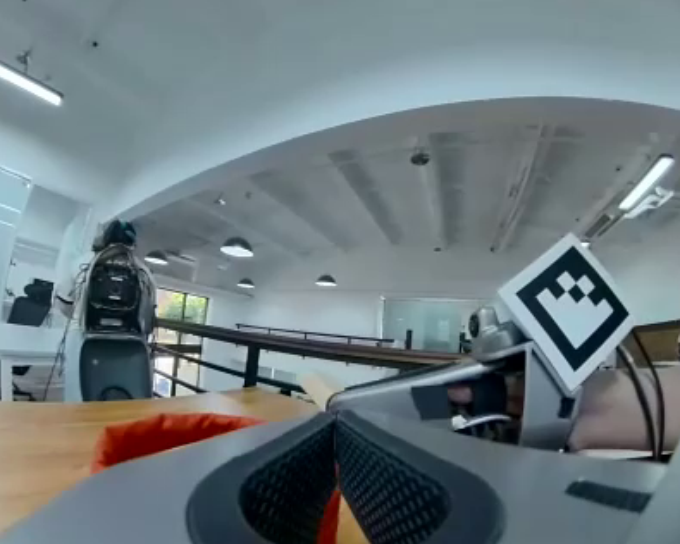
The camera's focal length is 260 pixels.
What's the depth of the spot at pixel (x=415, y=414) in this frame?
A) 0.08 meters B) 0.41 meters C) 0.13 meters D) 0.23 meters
C
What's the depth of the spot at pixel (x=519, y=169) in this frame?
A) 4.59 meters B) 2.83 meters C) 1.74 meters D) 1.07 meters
B
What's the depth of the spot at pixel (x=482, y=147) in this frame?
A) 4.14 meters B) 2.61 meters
B
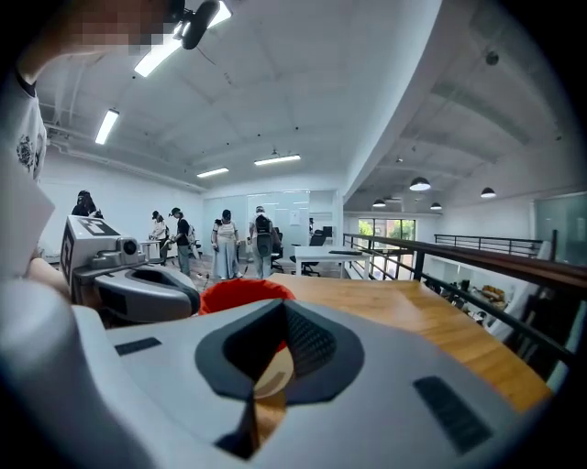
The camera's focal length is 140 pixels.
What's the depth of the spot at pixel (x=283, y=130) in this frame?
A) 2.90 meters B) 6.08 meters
A
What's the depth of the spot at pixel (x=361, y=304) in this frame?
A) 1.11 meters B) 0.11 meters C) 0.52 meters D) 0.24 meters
C
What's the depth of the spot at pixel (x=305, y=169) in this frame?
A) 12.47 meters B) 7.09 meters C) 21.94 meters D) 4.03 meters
D
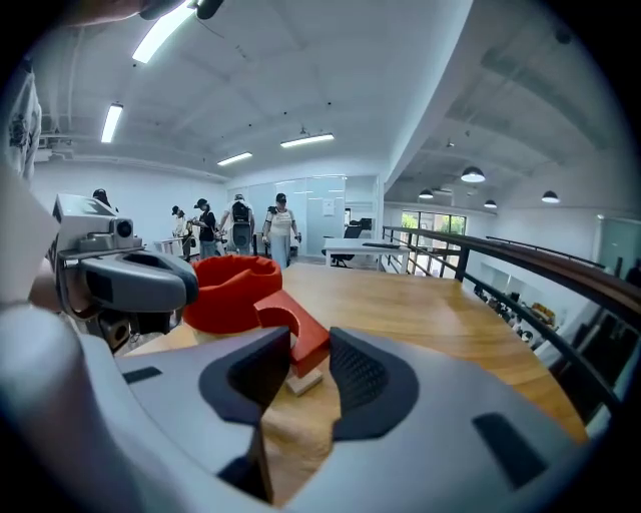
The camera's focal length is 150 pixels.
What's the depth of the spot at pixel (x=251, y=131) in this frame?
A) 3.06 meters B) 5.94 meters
A
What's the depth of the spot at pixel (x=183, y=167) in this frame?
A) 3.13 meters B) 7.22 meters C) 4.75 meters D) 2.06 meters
A
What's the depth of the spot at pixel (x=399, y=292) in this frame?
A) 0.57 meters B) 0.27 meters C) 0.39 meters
A
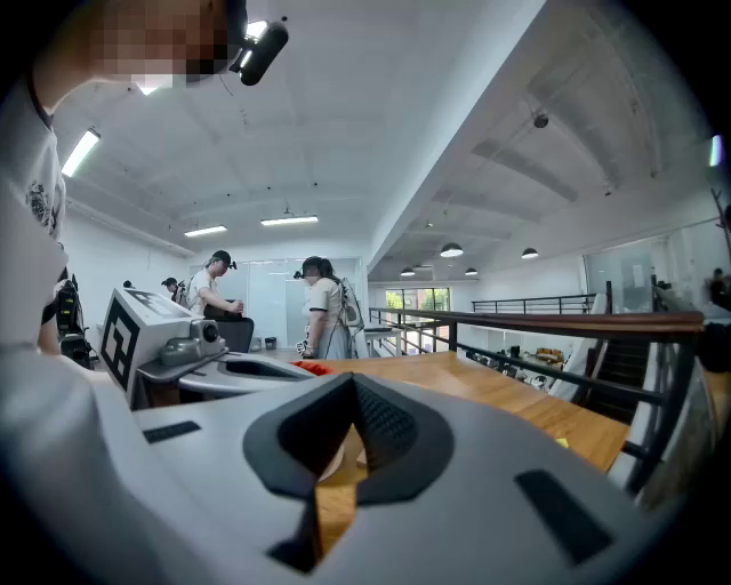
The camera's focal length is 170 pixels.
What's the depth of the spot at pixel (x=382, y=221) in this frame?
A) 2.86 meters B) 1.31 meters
A
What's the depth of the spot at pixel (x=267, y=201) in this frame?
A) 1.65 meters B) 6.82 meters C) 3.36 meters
C
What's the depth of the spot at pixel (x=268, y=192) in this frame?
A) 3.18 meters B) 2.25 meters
A
